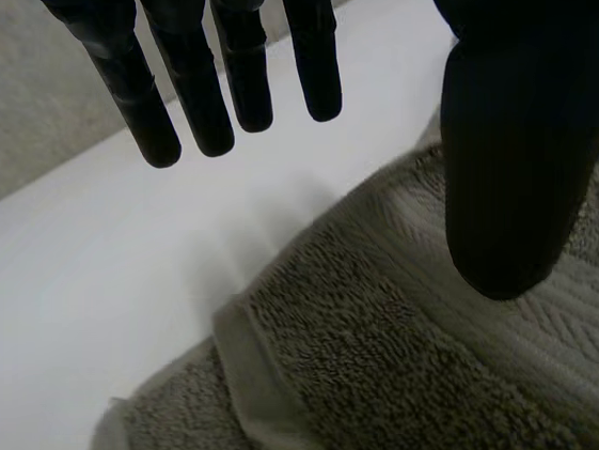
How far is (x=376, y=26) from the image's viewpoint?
1.685ft

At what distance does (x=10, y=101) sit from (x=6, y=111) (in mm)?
14

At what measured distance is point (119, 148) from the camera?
0.536 m

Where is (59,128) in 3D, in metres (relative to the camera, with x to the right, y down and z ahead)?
(-0.315, -0.126, 0.554)

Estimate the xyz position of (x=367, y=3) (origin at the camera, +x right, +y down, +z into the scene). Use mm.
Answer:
(98, -318, 590)

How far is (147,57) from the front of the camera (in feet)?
1.831

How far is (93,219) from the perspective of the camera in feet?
1.366

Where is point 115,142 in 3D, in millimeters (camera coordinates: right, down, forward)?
(-241, -108, 554)

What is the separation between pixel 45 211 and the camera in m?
0.477

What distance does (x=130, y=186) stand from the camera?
0.440m

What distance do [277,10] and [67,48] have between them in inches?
11.06

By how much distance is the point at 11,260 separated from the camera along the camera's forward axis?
1.355 feet

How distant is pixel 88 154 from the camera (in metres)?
0.563

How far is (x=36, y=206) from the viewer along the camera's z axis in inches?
19.47
